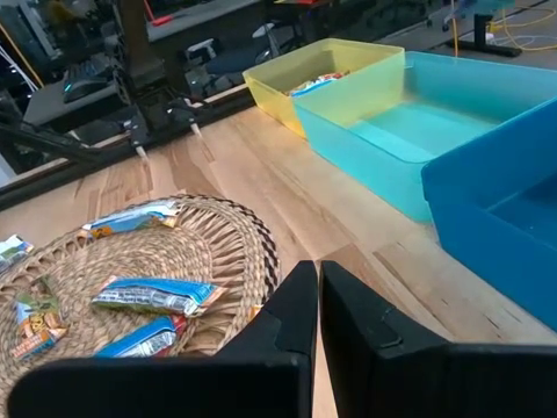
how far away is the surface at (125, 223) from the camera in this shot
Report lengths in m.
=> About 0.471 m
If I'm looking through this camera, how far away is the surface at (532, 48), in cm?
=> About 223.8 cm
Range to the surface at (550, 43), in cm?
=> About 215.7 cm
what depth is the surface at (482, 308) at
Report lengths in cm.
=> About 25.2 cm
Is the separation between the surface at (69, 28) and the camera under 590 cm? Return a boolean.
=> True
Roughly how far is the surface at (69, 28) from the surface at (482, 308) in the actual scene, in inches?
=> About 123.2 in
